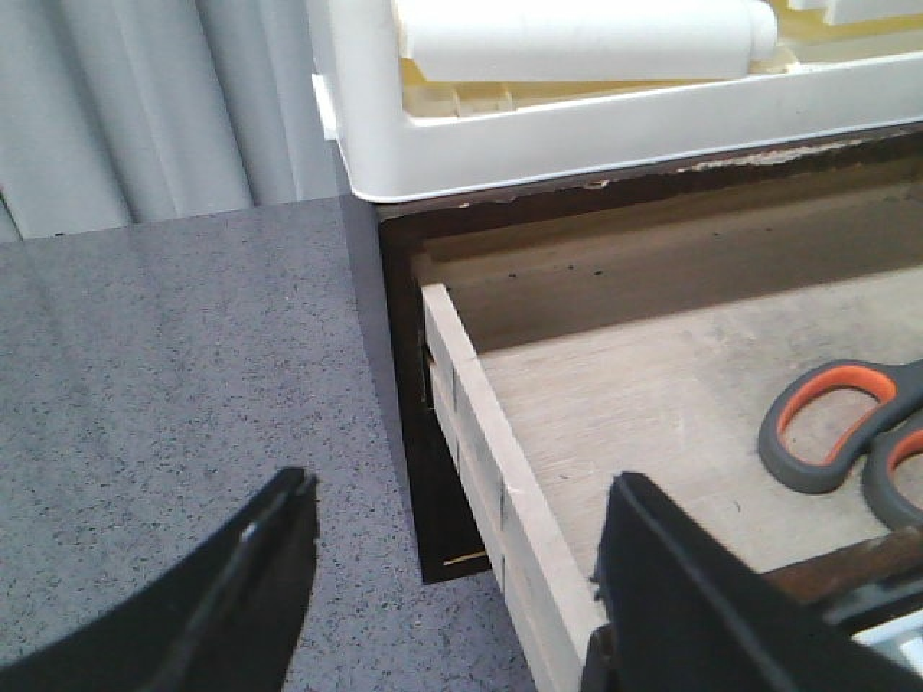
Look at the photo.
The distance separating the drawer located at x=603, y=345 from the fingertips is 0.22 m.
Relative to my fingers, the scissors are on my right.
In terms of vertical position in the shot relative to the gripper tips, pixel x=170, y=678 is further down.
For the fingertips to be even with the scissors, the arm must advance 0.16 m.
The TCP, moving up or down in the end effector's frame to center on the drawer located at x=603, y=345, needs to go 0.05 m down.
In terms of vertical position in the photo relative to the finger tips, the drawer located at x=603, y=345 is further up.
